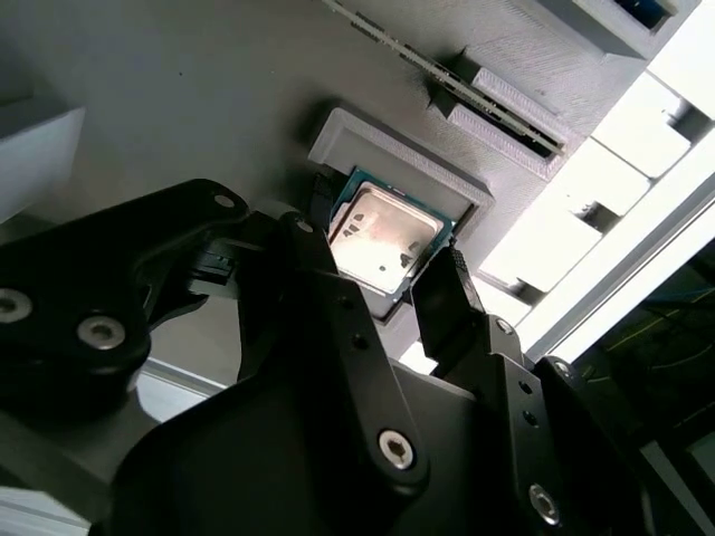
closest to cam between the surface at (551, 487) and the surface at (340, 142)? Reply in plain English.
Looks like the surface at (551, 487).
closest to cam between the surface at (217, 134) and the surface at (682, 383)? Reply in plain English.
Looks like the surface at (217, 134).
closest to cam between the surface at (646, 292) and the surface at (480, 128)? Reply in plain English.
Looks like the surface at (480, 128).
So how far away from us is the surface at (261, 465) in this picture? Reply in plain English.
6.1 centimeters.
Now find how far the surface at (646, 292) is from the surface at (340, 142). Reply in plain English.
approx 13.9 centimeters
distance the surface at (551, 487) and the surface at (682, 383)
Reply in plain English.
164.2 centimeters or so.
